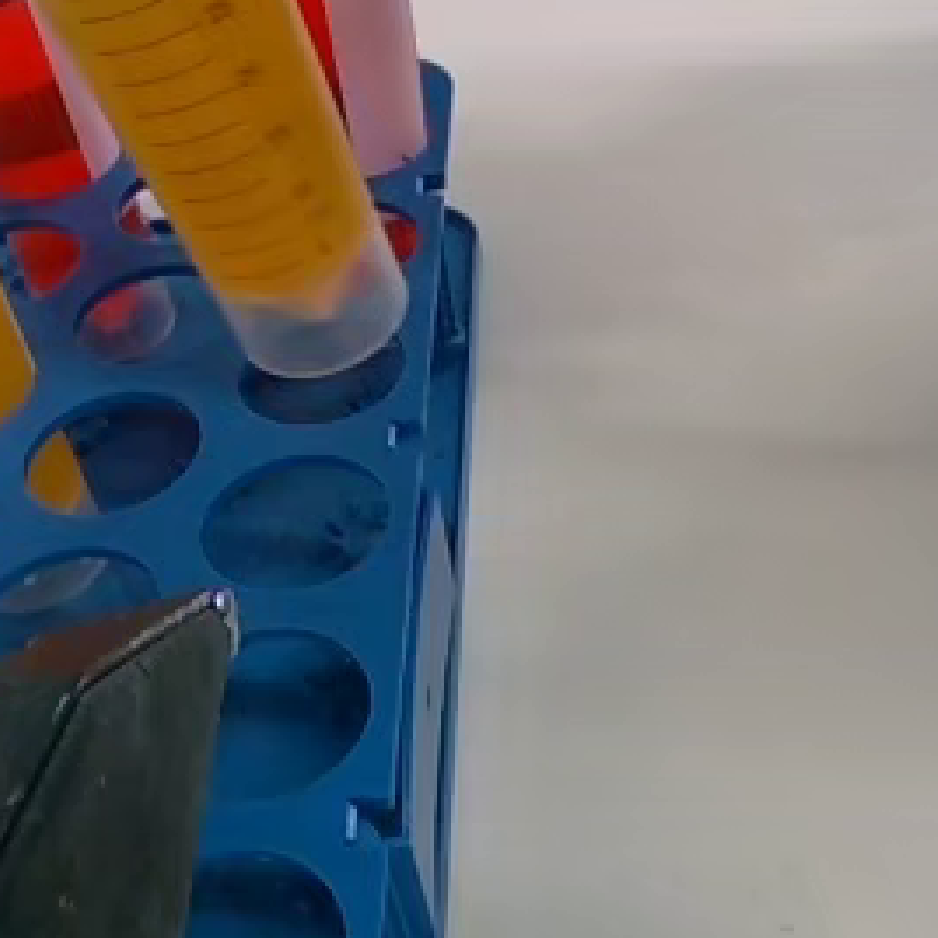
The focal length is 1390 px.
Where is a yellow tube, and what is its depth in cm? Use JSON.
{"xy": [208, 99], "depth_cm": 17.6}
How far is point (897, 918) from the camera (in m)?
0.21
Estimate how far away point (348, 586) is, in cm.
19.4
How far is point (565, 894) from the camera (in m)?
0.21
